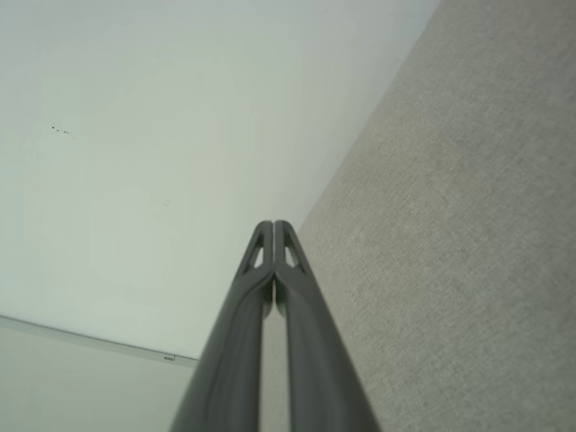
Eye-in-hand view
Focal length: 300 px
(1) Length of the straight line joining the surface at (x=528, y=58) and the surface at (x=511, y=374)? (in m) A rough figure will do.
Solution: about 0.19 meters
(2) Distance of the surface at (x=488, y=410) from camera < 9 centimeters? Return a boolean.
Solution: false
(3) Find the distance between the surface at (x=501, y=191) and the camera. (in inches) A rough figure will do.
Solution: about 7 inches
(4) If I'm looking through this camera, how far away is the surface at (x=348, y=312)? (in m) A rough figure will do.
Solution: about 0.27 meters
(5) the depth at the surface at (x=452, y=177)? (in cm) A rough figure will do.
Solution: about 22 centimeters
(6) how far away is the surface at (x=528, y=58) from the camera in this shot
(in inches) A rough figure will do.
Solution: about 8 inches
